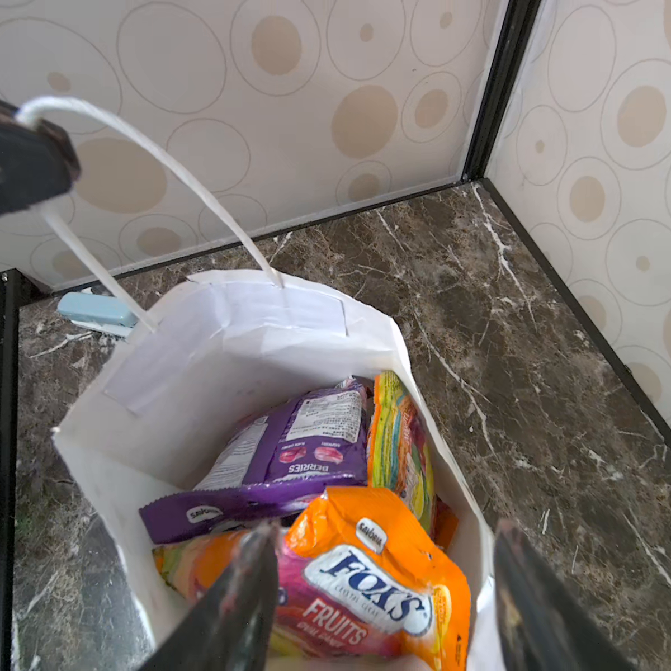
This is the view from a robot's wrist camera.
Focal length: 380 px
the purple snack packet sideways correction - Left 55 mm
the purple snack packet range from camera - 236 mm
